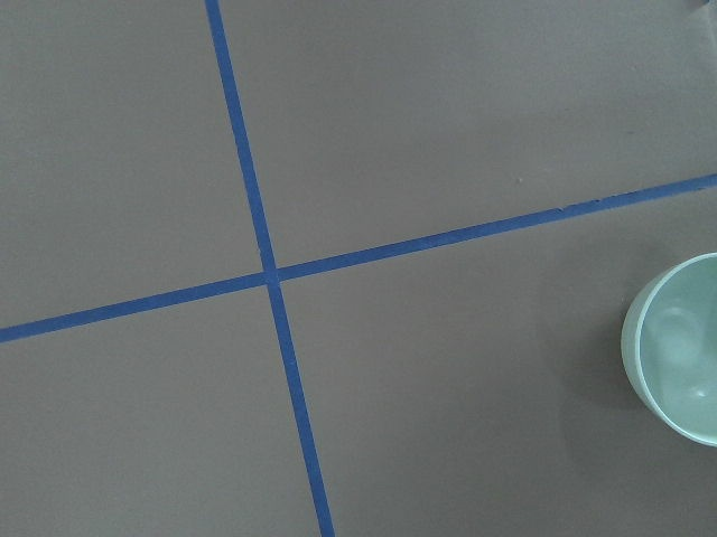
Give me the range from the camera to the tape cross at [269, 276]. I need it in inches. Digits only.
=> 15.8
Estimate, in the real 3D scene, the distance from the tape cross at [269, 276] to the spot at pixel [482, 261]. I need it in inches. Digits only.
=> 6.6
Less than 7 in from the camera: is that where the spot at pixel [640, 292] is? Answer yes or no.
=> No
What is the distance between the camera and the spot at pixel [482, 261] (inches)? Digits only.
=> 16.1
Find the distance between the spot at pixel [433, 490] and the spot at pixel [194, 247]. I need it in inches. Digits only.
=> 10.3
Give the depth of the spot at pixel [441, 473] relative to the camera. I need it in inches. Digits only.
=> 15.8
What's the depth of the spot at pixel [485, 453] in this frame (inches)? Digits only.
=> 15.9
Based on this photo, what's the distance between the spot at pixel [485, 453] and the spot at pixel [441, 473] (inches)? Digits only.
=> 1.5
